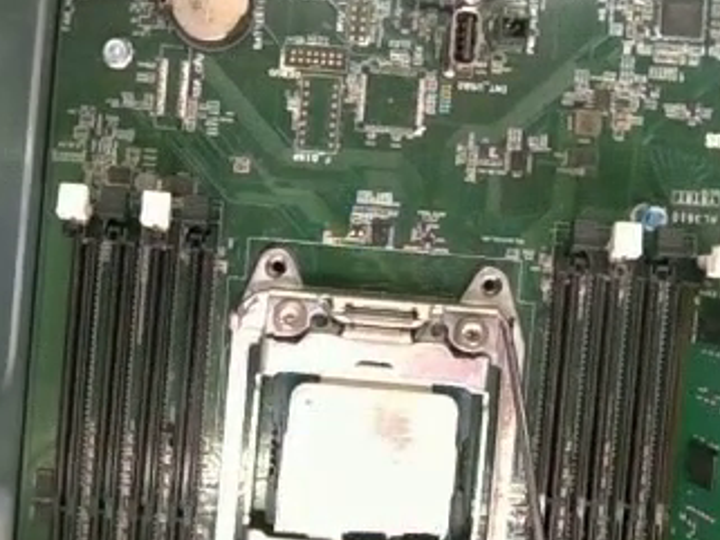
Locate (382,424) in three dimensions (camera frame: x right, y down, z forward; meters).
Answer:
(0.006, 0.039, 0.226)

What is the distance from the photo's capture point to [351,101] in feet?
0.755

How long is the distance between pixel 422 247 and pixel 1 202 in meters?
0.105

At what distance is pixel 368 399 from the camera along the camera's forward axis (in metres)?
0.225

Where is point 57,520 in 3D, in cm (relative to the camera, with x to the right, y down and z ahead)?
(-7.8, 6.5, 23.0)

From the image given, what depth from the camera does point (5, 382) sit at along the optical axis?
8.76 inches

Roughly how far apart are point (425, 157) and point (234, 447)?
0.294 ft

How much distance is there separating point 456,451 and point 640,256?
6.7 cm

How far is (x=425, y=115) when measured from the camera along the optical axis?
23.1cm

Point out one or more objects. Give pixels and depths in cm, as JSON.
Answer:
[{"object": "cpu cover", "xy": [368, 341], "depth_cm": 22.7}, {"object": "pale silvery cpu", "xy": [366, 455], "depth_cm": 22.6}]

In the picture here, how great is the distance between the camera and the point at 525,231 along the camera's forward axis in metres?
0.232

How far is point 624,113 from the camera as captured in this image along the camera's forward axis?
230 mm

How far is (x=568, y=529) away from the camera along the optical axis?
234mm

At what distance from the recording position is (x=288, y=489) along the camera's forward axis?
226mm

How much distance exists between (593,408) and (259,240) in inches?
3.79
